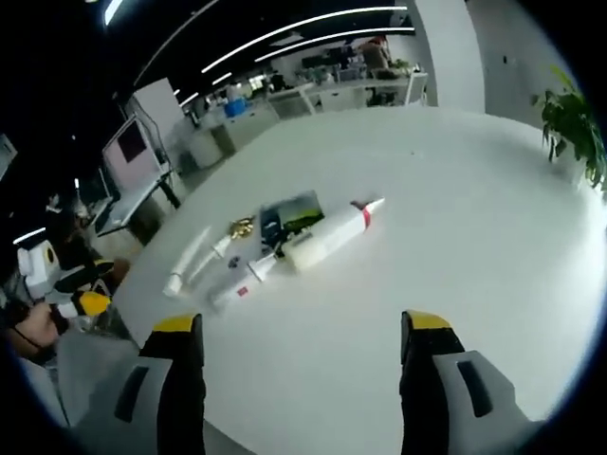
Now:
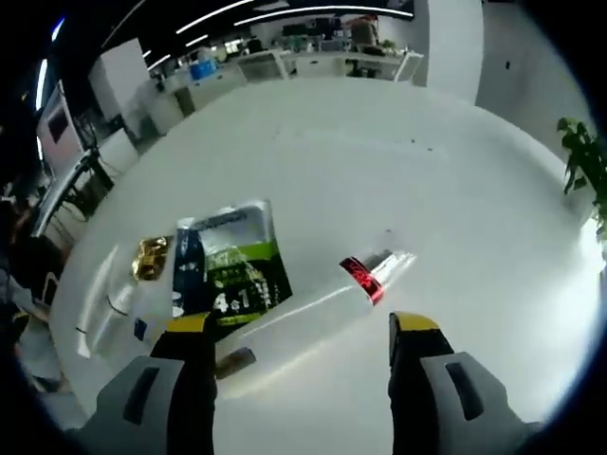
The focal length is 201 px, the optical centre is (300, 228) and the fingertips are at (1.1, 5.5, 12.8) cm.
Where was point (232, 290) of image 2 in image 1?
[298, 229]
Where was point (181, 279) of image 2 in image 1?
[266, 231]
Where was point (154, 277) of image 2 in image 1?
[246, 234]
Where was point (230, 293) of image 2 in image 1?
[297, 230]
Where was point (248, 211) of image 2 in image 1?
[303, 197]
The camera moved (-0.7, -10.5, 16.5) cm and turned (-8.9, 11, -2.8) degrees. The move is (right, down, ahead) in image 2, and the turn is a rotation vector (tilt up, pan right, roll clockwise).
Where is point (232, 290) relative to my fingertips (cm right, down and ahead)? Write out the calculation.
In image 1: (298, 229)
Lens distortion: small
Corrected for the turn = (298, 229) rotated by (8.9, -11, 2.8) degrees = (259, 196)
Parallax in y = 196 - 290 = -94 px
Pixels from centre = 196 - 228 = -32 px
Depth = (focal length * move down - pixels from centre * move ahead) / parallax = (201 * (-10.5) - (-32) * 16.5) / (-94) = (-2110.5 - (-528)) / (-94) = -1582.5 / (-94) = 16.8 cm
Right of the camera ~ -6.1 cm
Down from the camera ~ 5.6 cm
Offset = (right, down, depth) - fingertips = (-6.1, 5.6, 16.8) - (1.1, 5.5, 12.8) = (-7.2, 0.1, 4.0) cm
Would closing now pinch that exact spot? no
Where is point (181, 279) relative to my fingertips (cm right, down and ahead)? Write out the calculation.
In image 1: (266, 231)
Lens distortion: too large to triangulate
Estimated depth ~ 17.2 cm
Right of the camera ~ -11.9 cm
Down from the camera ~ 5.1 cm
Offset = (right, down, depth) - fingertips = (-11.9, 5.1, 17.2) - (1.1, 5.5, 12.8) = (-13.0, -0.4, 4.4) cm
Would closing now pinch that exact spot? no
